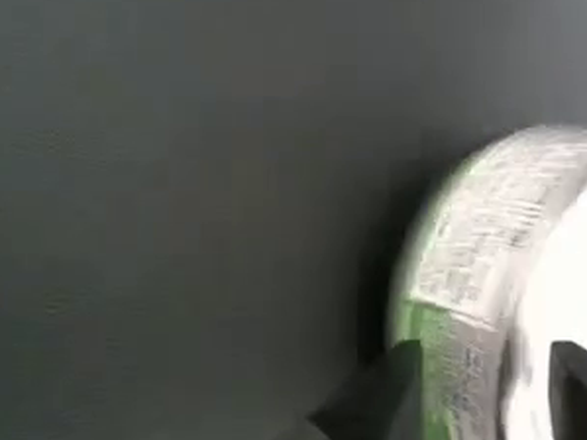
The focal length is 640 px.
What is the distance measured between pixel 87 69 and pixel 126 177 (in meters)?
0.018

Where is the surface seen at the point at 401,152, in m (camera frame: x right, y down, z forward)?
(0.025, -0.015, 0.145)

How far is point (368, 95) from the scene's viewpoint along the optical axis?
0.141m

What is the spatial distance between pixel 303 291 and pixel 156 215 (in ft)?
0.105

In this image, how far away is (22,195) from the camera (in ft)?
0.350

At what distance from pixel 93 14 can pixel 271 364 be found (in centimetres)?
6.8

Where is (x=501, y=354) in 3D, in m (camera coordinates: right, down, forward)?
(0.035, 0.023, 0.102)

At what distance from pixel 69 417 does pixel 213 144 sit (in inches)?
2.03

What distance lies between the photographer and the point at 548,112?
0.173m

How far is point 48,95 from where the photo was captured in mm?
110

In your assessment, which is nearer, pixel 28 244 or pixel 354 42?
pixel 28 244

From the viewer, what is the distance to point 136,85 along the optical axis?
116mm

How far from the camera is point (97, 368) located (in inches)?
4.31

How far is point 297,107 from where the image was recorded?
5.19 inches

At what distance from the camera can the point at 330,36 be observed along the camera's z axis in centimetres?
13.7

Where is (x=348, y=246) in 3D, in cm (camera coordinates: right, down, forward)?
(1.2, 0.6, 13.6)

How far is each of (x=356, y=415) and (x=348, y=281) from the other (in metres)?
0.061

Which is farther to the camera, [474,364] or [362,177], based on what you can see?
[362,177]

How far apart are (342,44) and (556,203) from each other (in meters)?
0.058

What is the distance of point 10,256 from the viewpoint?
0.105 metres

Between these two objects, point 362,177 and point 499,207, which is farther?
point 362,177
